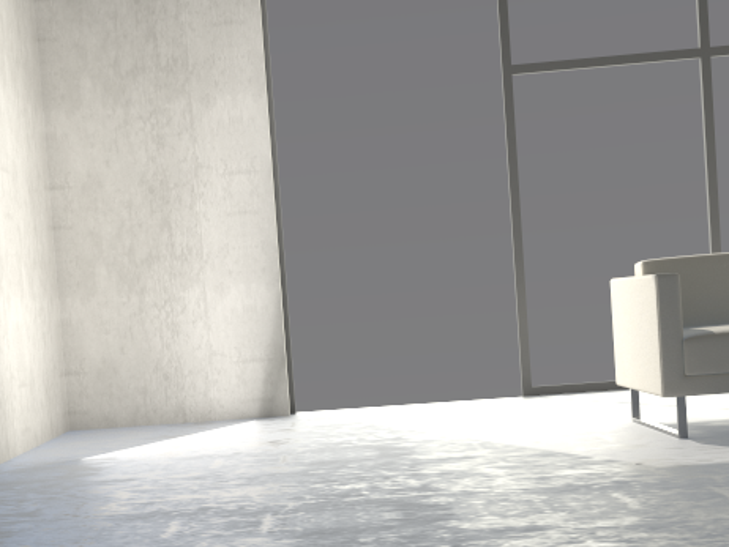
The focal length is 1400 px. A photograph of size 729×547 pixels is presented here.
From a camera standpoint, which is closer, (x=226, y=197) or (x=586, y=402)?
(x=586, y=402)

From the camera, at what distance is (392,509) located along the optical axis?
149 inches

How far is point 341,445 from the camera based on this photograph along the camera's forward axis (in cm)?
566

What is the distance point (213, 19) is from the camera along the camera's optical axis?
748 centimetres

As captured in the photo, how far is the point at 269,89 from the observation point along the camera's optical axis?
7587mm

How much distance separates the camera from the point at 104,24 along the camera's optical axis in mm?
7458

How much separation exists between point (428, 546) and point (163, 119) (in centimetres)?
465

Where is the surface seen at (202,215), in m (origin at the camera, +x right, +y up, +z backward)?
(-0.86, 0.31, -7.45)

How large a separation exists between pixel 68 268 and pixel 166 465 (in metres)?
2.40

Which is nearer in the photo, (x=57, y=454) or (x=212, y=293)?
(x=57, y=454)

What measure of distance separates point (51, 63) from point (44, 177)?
61 cm

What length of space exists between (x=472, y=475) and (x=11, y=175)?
3.10 meters

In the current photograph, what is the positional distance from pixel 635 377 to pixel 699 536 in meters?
2.43

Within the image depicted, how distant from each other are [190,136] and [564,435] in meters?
2.94

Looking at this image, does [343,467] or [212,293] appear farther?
[212,293]

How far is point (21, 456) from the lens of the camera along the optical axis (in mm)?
6099

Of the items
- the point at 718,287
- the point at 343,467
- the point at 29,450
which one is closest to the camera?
the point at 343,467

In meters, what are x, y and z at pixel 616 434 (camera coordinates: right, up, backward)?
(0.95, -0.61, -5.41)

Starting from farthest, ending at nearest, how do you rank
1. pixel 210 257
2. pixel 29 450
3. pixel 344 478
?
pixel 210 257 → pixel 29 450 → pixel 344 478

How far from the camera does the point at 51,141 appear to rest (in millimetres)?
7433

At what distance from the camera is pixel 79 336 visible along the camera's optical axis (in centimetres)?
741

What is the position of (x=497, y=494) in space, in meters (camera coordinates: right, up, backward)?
(0.37, -0.62, -3.98)

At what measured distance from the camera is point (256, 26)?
24.5ft
